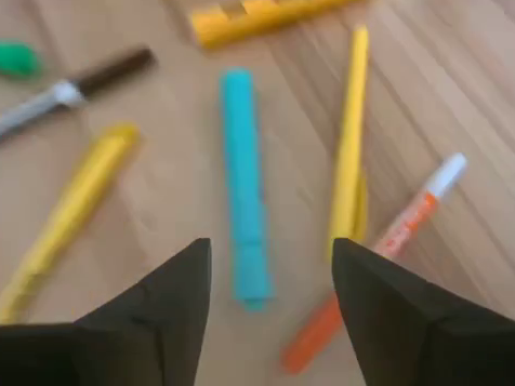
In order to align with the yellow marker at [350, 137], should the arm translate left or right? Easy: right.
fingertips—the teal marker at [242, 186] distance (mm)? I'd put it at 65 mm.
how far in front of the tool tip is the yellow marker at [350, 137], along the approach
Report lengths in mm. Approximately 85 mm.
